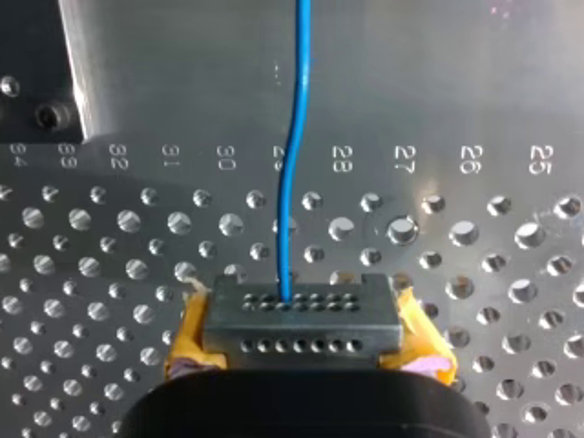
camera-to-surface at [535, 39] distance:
15.7 cm
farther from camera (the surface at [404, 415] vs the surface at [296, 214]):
the surface at [296, 214]
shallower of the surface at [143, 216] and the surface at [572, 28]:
the surface at [572, 28]
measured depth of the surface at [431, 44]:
16.3 cm
